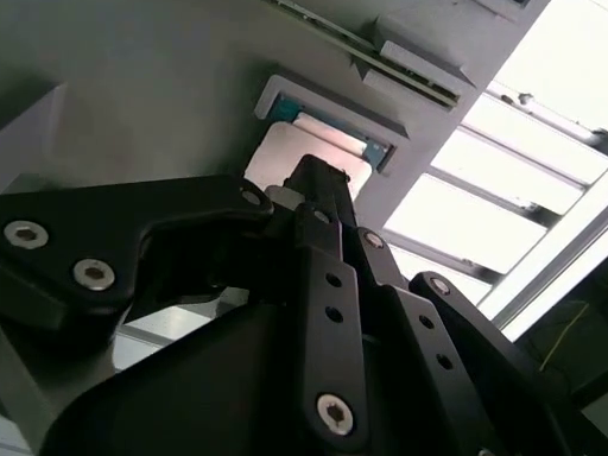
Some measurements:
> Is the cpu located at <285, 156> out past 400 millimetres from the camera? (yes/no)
No.
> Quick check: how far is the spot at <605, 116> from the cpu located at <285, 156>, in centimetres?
13.1
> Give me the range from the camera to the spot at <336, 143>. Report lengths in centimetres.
17.4
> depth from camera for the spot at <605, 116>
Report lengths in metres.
0.192
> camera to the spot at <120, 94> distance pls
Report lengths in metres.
0.174
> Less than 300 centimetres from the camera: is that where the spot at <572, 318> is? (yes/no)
Yes.
